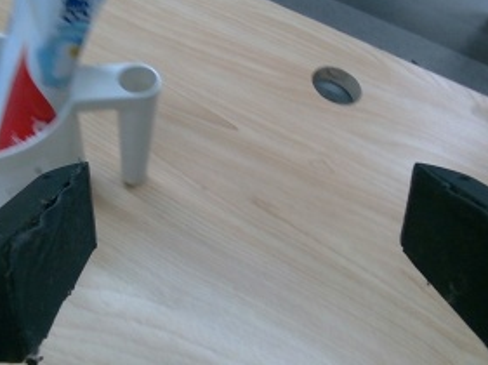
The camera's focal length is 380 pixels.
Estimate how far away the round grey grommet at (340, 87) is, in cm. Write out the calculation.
Real size ≈ 4.9 cm
Edge pixels: (313, 74), (359, 97)
Size in the image = √((359 - 313)² + (97 - 74)²) = 51 px
Depth = focal length × real size / size in the image = 380 × 4.9 / 51 = 36.5 cm
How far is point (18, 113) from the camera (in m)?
0.161
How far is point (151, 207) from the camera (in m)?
0.256
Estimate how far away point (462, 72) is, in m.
1.402
